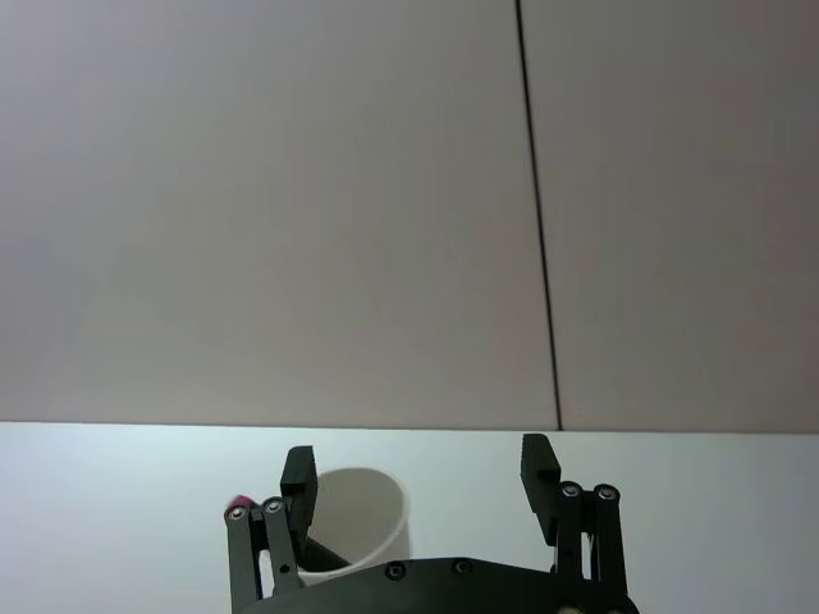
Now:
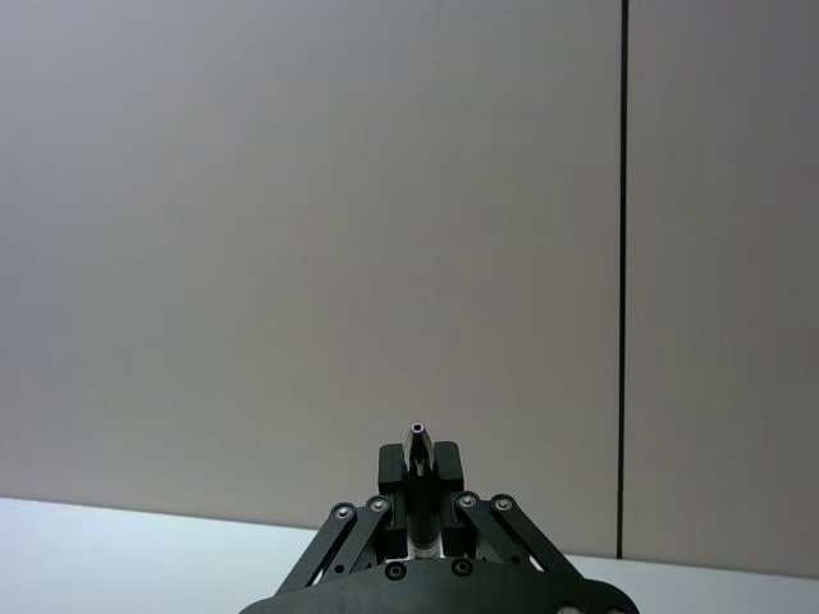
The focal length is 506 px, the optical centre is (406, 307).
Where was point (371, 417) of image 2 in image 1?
[335, 324]
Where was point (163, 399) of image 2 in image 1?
[164, 327]
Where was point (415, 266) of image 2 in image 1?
[351, 189]
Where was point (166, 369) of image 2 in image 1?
[163, 300]
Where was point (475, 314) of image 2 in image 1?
[406, 226]
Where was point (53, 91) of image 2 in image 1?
[20, 61]
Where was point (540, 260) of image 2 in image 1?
[454, 173]
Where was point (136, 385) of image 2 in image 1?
[140, 317]
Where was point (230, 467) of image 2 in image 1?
[229, 379]
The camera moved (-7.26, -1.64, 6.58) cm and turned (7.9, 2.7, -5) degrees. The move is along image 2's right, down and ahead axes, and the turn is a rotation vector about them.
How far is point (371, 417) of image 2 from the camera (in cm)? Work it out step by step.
Match in image 1: (335, 324)
Lens distortion: small
With the camera's turn undone = (335, 324) rotated by (-7.9, -2.7, 5) degrees = (305, 387)
Shift in x = 305 − 371 = -66 px
Pixels from centre = 305 − 406 = -101 px
Depth = (focal length × move right − pixels from centre × move ahead) ÷ shift = (506 × (-7.26) − (-101) × 6.58) ÷ (-66) = (-3673.56 − (-664.58)) ÷ (-66) = -3008.98 ÷ (-66) = 45.6 cm
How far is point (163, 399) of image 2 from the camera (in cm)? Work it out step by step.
Match in image 1: (164, 327)
Lens distortion: small
With the camera's turn undone = (164, 327) rotated by (-7.9, -2.7, 5) degrees = (127, 376)
Shift in x = 127 − 163 = -36 px
Pixels from centre = 127 − 406 = -279 px
Depth = (focal length × move right − pixels from centre × move ahead) ÷ shift = (506 × (-7.26) − (-279) × 6.58) ÷ (-36) = (-3673.56 − (-1835.82)) ÷ (-36) = -1837.74 ÷ (-36) = 51.0 cm
